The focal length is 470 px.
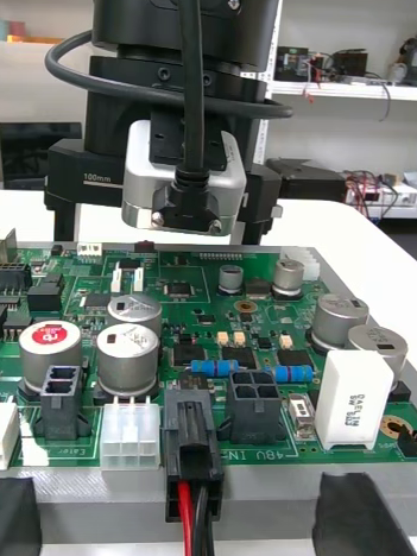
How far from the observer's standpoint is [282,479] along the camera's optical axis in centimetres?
11.2

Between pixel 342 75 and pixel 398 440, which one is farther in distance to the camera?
pixel 342 75

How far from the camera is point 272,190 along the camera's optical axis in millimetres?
230

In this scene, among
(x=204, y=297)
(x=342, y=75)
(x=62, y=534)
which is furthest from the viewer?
(x=342, y=75)

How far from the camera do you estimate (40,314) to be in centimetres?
17.7

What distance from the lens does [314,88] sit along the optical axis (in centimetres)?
228.0

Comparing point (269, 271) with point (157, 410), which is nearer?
point (157, 410)

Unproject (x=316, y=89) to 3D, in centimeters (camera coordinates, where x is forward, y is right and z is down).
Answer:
(228.4, 52.4, -91.7)

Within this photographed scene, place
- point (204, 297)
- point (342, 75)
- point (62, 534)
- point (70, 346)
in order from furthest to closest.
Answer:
point (342, 75) > point (204, 297) > point (70, 346) > point (62, 534)

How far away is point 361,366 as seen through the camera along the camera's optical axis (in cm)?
11.4

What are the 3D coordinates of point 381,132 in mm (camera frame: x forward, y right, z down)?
(2730, 1001, -843)

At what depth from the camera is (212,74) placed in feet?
0.627

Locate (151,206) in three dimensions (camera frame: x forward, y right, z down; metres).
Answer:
(0.148, -0.018, -0.023)

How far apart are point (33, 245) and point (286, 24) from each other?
265.6 centimetres

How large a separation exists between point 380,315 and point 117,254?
1.152 ft

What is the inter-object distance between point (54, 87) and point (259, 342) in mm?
1760

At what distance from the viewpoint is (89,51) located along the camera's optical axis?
1691 mm

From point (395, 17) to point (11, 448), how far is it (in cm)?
302.4

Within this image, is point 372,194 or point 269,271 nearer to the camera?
point 269,271

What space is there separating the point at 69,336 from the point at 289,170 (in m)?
2.602

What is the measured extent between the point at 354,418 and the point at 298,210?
738 millimetres

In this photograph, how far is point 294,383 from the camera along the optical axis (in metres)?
0.145

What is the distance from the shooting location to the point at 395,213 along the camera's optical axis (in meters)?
2.619
